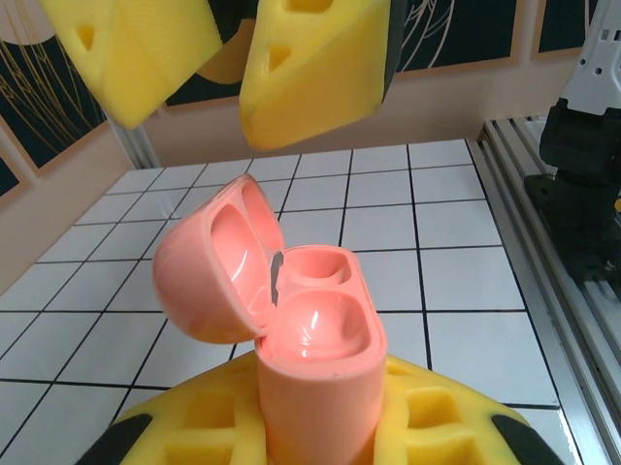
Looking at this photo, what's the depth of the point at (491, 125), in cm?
~70.1 centimetres

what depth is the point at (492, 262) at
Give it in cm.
~43.9 centimetres

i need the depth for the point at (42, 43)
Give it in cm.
~65.4 centimetres

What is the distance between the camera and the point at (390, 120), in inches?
~29.3 inches

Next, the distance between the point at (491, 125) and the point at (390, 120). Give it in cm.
~18.3 centimetres

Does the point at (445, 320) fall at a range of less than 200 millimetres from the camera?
no

